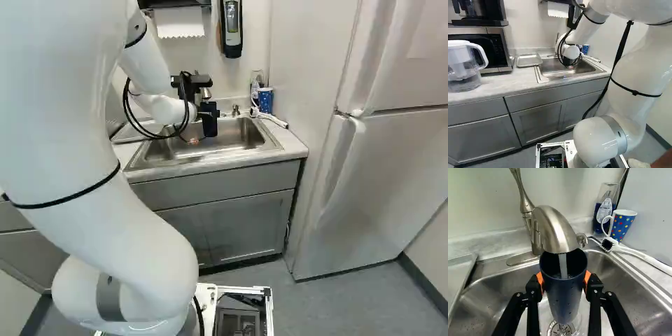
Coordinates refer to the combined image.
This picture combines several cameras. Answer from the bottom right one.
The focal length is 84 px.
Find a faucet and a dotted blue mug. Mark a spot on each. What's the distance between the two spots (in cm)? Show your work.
Faucet: at (553, 232), depth ≈ 11.3 cm
Dotted blue mug: at (622, 223), depth ≈ 34.5 cm
Offset across the image ≈ 27.6 cm
Depth offset = 34.5 - 11.3 = 23.2 cm
Straight-line distance = √(offset across the image² + depth offset²) = √(27.6² + 23.2²) = 36.1 cm
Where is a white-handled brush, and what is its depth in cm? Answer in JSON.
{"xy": [639, 254], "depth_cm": 33.9}
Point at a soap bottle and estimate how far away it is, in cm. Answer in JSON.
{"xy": [604, 209], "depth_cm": 38.7}
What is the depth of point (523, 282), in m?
0.35
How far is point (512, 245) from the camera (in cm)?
38.1
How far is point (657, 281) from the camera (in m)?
0.27
